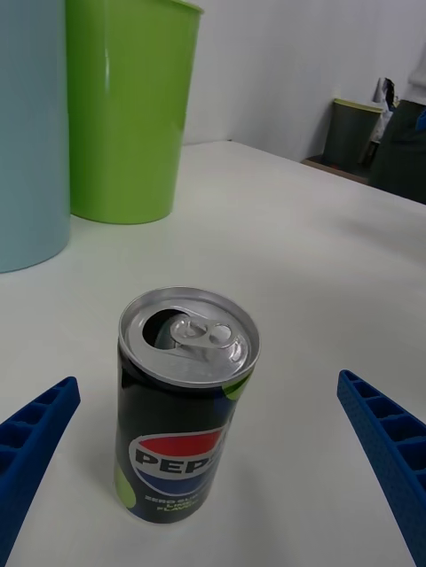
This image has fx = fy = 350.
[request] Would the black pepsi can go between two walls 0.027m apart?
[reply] no
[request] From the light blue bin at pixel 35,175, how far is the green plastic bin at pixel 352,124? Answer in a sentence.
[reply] The Euclidean distance from the light blue bin at pixel 35,175 to the green plastic bin at pixel 352,124 measures 1.485m.
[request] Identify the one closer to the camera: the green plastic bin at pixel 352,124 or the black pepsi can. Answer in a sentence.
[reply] Between the green plastic bin at pixel 352,124 and the black pepsi can, the lens is nearest to the black pepsi can.
